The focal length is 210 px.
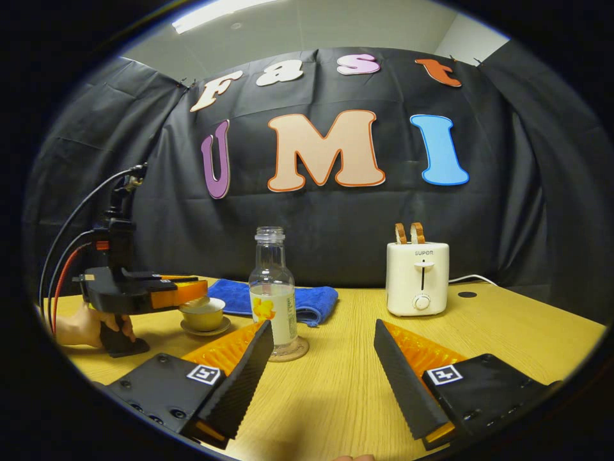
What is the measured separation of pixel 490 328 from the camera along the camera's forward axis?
0.698ft

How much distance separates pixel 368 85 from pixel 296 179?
1.754 ft

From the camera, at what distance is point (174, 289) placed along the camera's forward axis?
0.804 feet

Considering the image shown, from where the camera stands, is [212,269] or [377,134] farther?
[212,269]

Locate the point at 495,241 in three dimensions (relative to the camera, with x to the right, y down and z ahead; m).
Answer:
(0.603, 0.034, 0.448)

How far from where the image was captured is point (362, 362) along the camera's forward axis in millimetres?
223

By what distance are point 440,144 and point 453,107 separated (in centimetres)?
23.5

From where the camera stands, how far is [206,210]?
2.519ft

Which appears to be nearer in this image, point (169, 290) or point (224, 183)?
point (169, 290)

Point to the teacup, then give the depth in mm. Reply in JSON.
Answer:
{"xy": [203, 314], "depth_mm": 286}

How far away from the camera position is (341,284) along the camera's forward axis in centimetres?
64.8

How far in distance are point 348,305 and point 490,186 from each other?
2.023ft

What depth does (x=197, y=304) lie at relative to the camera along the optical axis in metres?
0.302

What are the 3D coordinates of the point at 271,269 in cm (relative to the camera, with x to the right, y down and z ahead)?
(-4.7, 5.6, 25.9)

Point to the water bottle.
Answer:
[271, 291]

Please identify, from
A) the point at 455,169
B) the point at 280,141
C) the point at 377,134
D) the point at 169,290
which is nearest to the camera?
the point at 169,290

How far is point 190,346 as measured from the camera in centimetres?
25.0

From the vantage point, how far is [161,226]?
0.872m

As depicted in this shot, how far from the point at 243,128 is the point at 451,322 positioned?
3.144ft
